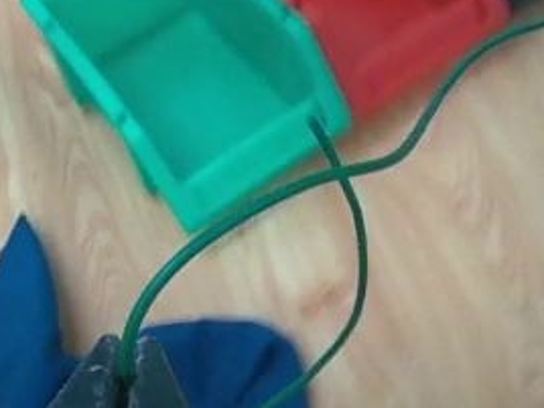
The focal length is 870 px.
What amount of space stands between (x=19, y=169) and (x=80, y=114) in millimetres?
56

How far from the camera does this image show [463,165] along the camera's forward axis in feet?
1.77

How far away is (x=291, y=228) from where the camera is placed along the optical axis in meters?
0.53

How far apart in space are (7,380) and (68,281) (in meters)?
0.10

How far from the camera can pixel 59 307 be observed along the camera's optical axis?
50.9 cm

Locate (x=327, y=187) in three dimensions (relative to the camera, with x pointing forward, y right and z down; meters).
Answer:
(0.539, 0.032, -0.009)

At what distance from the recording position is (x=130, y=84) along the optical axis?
59.2 centimetres

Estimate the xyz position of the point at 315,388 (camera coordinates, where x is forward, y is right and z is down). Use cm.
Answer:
(47.5, 2.2, 10.0)

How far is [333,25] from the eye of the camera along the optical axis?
0.60m

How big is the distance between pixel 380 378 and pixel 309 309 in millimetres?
55

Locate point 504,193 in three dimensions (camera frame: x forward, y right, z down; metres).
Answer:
(0.528, 0.133, -0.005)

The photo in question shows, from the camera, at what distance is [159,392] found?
11.1 cm

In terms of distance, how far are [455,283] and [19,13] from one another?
0.37 m

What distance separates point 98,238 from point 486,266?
0.751 feet

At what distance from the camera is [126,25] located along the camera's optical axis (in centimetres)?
59.6

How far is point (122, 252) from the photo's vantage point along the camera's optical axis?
0.53 m

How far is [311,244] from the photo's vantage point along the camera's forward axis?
1.709ft
